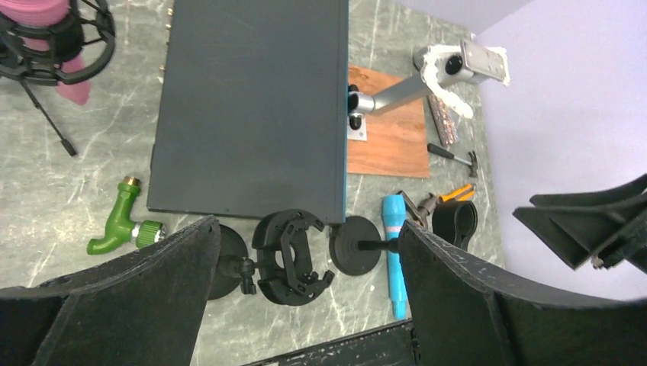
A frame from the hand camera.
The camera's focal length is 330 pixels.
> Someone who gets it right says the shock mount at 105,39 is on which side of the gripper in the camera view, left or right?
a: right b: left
b
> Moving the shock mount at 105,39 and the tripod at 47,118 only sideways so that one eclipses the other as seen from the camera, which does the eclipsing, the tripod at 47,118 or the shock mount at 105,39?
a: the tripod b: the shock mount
b
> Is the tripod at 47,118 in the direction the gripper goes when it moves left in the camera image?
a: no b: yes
b
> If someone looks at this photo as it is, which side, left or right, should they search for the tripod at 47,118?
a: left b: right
a
